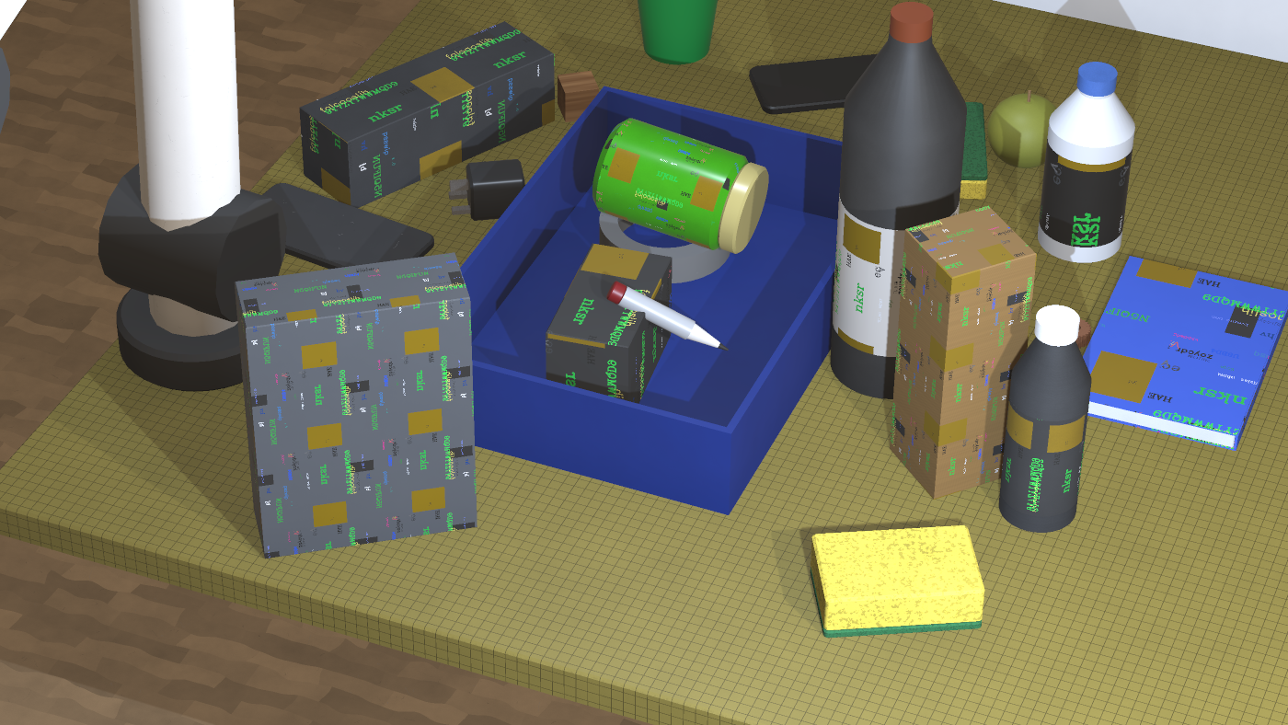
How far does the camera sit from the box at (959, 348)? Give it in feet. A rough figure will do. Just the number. 7
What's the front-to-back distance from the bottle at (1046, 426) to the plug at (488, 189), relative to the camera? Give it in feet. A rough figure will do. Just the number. 1
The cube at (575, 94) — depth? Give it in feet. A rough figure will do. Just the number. 9
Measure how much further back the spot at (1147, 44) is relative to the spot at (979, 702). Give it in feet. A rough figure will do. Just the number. 2
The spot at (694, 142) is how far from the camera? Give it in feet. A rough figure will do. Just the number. 8
